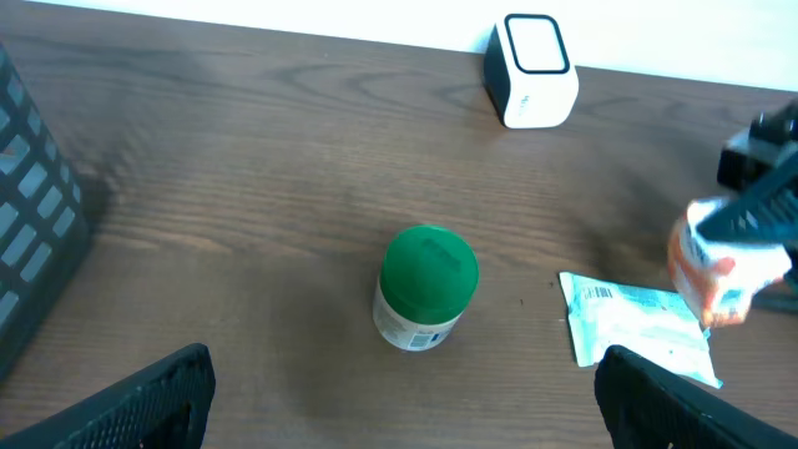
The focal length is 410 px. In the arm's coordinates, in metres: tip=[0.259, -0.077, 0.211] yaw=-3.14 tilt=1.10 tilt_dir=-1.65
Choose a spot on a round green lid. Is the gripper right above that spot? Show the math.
Round green lid: pixel (430, 267)
Where the gripper would land: below the picture
Offset right in the picture ≈ 0.041 m
Offset up in the picture ≈ 0.108 m
Picture right, in the arm's axes = (cos(yaw), sin(yaw)) = (cos(-3.14), sin(-3.14)) = (-1.000, -0.002)
Picture up, in the arm's axes = (-sin(yaw), cos(yaw)) = (0.002, -1.000)
Move = offset right × picture right + offset up × picture up = 0.041 × (-1.000, -0.002) + 0.108 × (0.002, -1.000) = (-0.041, -0.108) m
New position = tip + move = (0.259, -0.077) + (-0.041, -0.108) = (0.218, -0.185) m
Distance to move = √((-0.041)² + (-0.108)²) = 0.116 m
Lined up (within 0.02 m)? 0.116 ≥ 0.02, so no
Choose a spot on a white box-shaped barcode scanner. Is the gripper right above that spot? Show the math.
White box-shaped barcode scanner: pixel (530, 72)
Where the gripper would land: below the picture
Offset right in the picture ≈ 0.169 m
Offset up in the picture ≈ 0.382 m
Picture right, in the arm's axes = (cos(yaw), sin(yaw)) = (cos(-3.14), sin(-3.14)) = (-1.000, -0.002)
Picture up, in the arm's axes = (-sin(yaw), cos(yaw)) = (0.002, -1.000)
Move = offset right × picture right + offset up × picture up = 0.169 × (-1.000, -0.002) + 0.382 × (0.002, -1.000) = (-0.168, -0.382) m
New position = tip + move = (0.259, -0.077) + (-0.168, -0.382) = (0.091, -0.459) m
Distance to move = √((-0.168)² + (-0.382)²) = 0.417 m
Lined up (within 0.02 m)? 0.417 ≥ 0.02, so no
